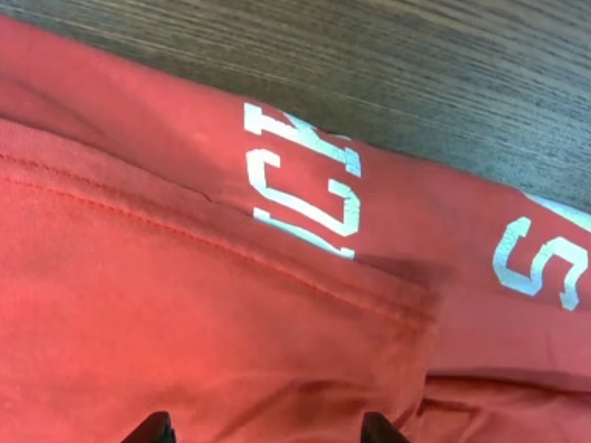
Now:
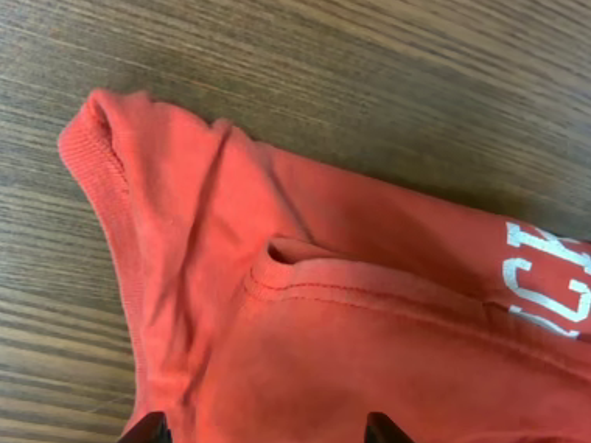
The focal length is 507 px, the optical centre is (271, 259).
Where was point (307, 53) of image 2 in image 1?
[258, 5]
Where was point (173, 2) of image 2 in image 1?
out of view
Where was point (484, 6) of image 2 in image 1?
out of view
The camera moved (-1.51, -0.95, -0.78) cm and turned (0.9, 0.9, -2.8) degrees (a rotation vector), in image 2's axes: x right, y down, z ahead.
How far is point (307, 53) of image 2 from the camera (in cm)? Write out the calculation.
Same point in image 1: (258, 5)
Lens distortion: small
Corrected for the turn = (258, 5) rotated by (-0.9, -0.9, 2.8) degrees = (262, 14)
Shift in x = 262 - 307 = -45 px
Pixels from centre = 262 - 271 = -9 px
Depth = (focal length * move right - pixels from centre * move ahead) / shift = (507 * (-1.51) - (-9) * (-0.78)) / (-45) = (-765.57 - 7.02) / (-45) = -772.59 / (-45) = 17.2 cm
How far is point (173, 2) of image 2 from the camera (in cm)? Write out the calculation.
Same point in image 1: out of view, so can't triangulate
Depth ≈ 15.8 cm
